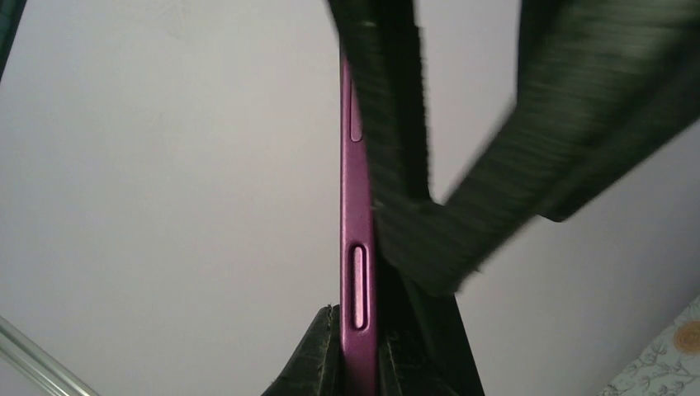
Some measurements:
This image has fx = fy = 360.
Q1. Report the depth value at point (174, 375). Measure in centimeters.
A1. I'd estimate 56.5 cm.

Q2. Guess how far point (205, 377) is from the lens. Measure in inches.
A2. 21.7 in from the camera.

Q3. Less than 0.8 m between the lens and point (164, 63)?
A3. Yes.

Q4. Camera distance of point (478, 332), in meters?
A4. About 0.452 m from the camera.

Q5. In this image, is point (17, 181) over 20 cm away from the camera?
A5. Yes.

